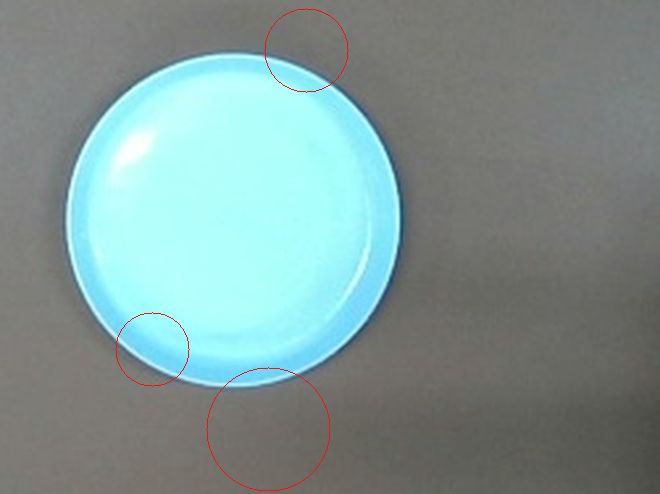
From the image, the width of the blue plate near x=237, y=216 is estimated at 18.8 cm.
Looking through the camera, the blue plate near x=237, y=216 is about 58.4 cm away.
